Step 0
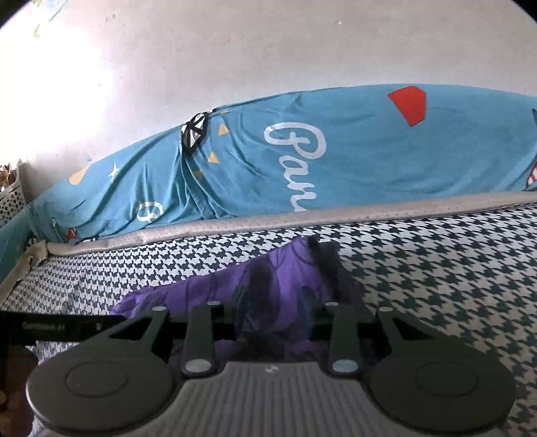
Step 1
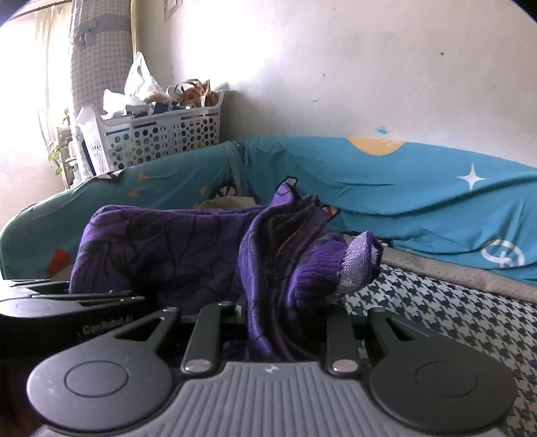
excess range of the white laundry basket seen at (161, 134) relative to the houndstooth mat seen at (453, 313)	0.301 m
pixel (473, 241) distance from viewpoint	0.255 m
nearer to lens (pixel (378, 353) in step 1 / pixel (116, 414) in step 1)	Pixel (116, 414) in step 1
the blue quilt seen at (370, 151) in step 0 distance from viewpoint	0.299 m
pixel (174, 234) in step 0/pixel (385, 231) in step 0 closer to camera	Pixel (385, 231) in step 0
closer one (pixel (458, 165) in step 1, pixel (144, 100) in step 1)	Pixel (458, 165) in step 1
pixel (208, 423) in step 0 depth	0.036 m
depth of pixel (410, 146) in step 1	0.327 m
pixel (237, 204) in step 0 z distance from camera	0.357 m
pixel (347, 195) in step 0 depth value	0.324 m
